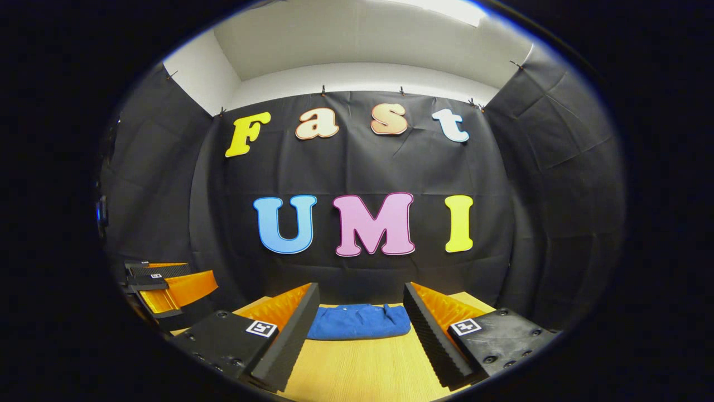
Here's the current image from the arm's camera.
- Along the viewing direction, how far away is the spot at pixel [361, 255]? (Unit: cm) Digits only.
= 79.4
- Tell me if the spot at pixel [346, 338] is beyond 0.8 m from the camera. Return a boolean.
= false
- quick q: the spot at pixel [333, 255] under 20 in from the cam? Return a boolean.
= false
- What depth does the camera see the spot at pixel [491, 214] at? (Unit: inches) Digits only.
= 32.7
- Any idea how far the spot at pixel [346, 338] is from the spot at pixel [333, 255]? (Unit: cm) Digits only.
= 43.6
